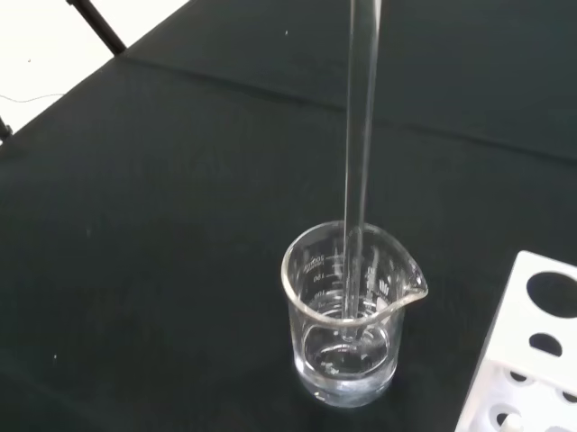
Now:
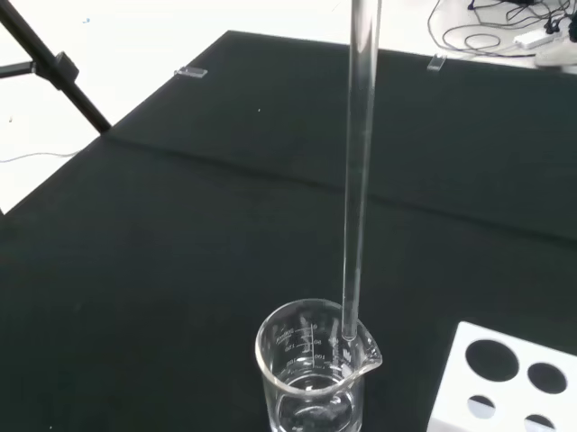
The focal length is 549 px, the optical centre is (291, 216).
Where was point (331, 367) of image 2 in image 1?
[364, 303]
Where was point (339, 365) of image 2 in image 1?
[373, 300]
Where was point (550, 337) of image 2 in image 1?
out of view
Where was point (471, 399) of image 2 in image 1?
[533, 337]
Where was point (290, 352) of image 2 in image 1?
[320, 282]
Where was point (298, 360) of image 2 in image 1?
[328, 293]
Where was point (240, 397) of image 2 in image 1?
[261, 331]
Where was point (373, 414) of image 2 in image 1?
[409, 354]
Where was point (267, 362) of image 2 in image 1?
[295, 289]
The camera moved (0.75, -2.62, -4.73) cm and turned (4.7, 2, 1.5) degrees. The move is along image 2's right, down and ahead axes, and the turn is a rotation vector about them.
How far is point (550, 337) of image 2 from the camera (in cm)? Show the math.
Match in image 1: out of view, so can't triangulate
Depth ≈ 44.1 cm
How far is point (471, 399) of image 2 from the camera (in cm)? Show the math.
Match in image 1: (533, 337)
Lens distortion: small
Corrected for the turn = (533, 337) rotated by (-4.7, -2, -1.5) degrees = (519, 377)
Parallax in x = 519 - 471 = 48 px
Pixels from centre = 519 - 291 = 228 px
Depth = (focal length × move right - pixels from centre × move ahead) / parallax = (549 × 0.75 - 228 × (-4.73)) / 48 = (411.75 - (-1078.44)) / 48 = 1490.19 / 48 = 31.0 cm
